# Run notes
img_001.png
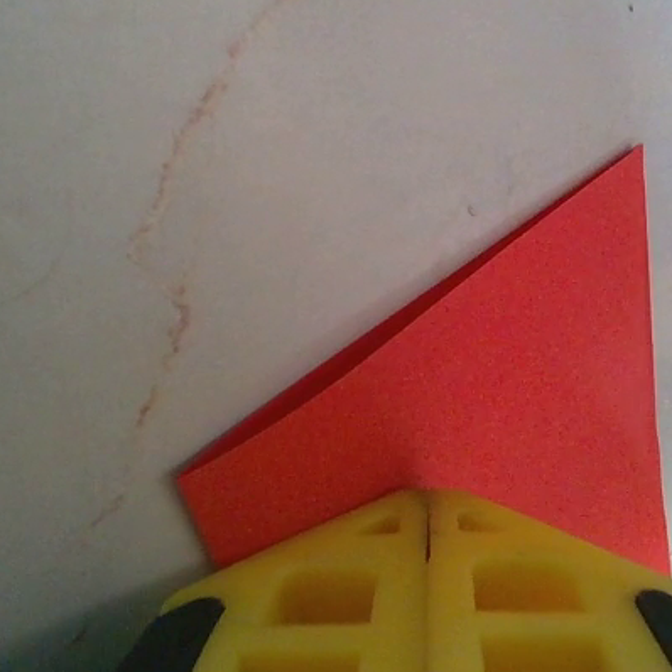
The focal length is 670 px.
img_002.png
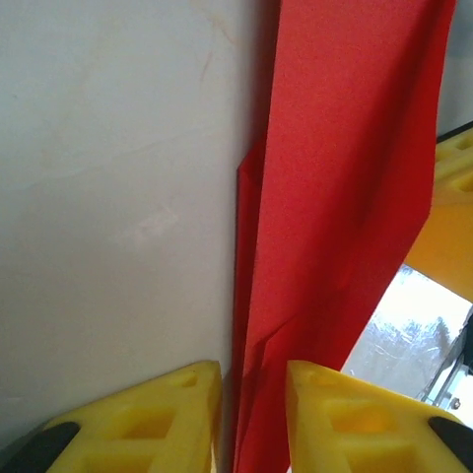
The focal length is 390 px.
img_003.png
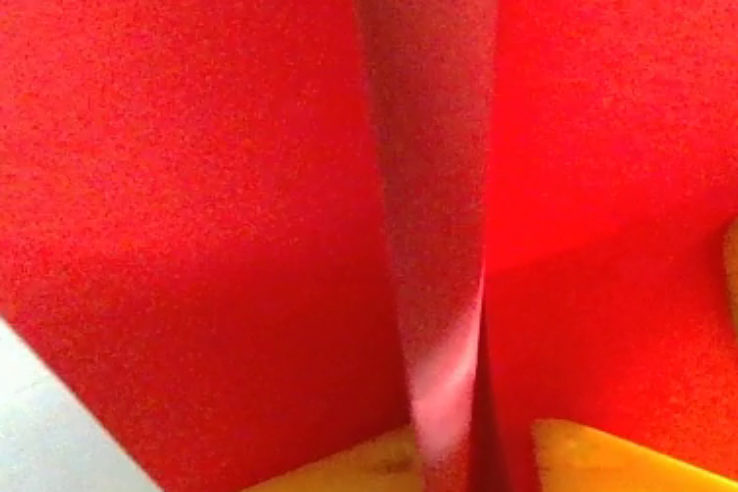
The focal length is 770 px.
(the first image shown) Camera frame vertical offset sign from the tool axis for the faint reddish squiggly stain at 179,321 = up
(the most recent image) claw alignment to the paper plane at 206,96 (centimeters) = left: 3 / up: 4
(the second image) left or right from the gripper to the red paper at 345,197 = right
